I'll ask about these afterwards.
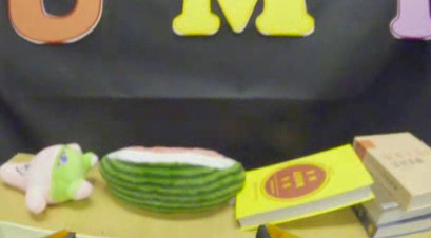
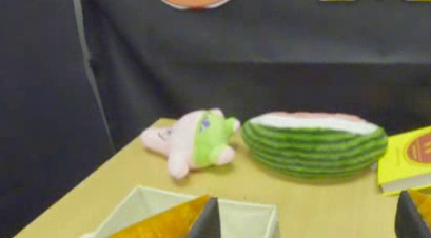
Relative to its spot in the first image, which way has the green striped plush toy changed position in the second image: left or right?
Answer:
right
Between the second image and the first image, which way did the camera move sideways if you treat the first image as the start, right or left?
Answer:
left
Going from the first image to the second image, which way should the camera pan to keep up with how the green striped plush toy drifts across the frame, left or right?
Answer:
right
